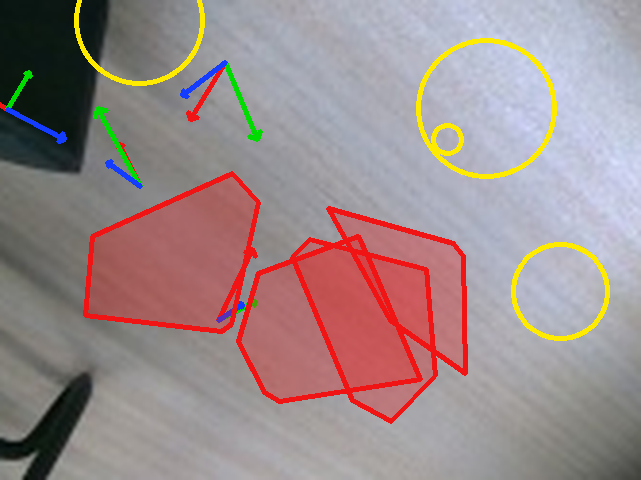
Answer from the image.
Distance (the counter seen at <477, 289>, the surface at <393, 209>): 18 millimeters
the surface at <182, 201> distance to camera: 122 millimeters
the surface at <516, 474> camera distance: 140 millimeters
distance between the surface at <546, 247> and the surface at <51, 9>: 68 millimeters
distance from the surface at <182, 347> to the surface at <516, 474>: 58 millimeters
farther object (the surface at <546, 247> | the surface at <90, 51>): The surface at <546, 247>
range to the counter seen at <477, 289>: 121 millimeters
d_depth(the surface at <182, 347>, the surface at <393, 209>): 20 millimeters
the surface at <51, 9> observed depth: 88 millimeters
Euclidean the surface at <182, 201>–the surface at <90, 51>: 32 millimeters
